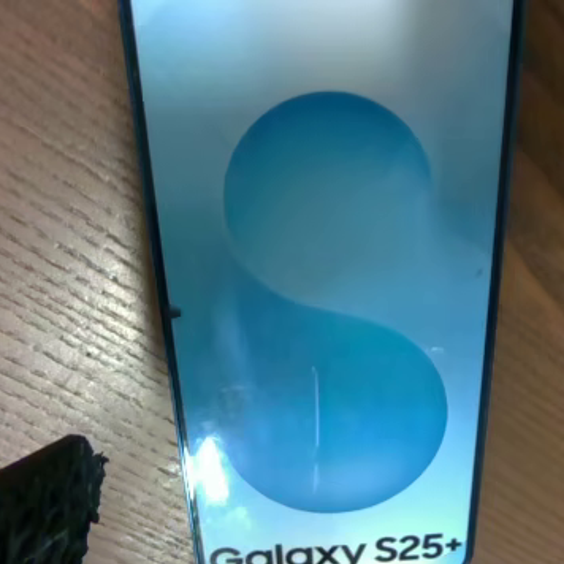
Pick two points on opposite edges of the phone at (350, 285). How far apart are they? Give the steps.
Actual span ≈ 7.6 cm
Endpoints: (159, 285), (496, 285)
Span in the image = 496 - 159 = 337 px
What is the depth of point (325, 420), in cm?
12.5
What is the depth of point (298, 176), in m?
0.106
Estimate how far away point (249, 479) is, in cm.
12.9
